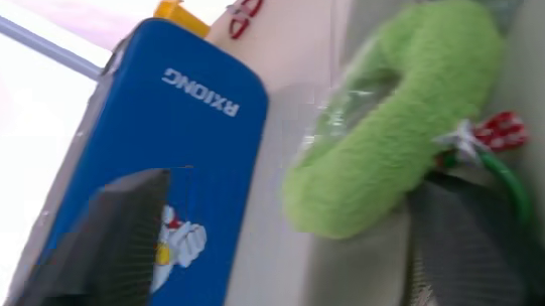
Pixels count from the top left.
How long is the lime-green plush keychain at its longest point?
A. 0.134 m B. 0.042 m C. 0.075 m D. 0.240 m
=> C
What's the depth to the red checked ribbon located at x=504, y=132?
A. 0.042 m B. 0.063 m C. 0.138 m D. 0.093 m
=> D
